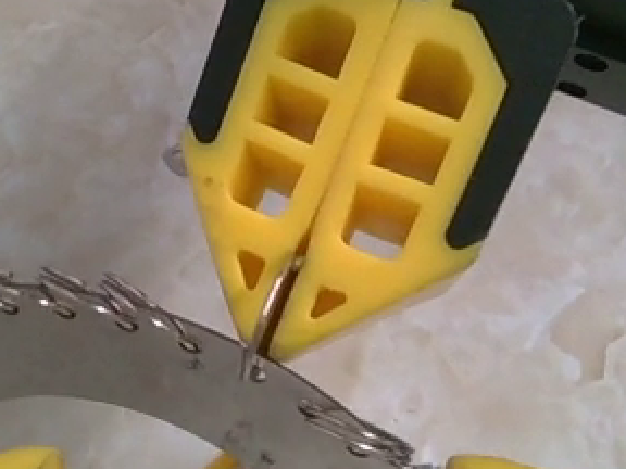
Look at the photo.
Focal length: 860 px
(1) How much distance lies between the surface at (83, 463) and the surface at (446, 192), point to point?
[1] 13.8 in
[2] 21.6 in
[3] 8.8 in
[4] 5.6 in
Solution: [3]
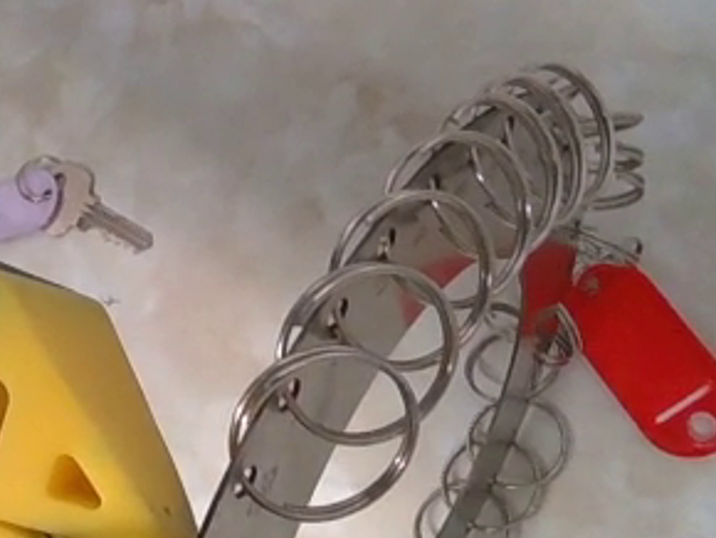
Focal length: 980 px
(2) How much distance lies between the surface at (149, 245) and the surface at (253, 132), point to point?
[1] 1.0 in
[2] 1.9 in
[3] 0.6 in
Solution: [2]
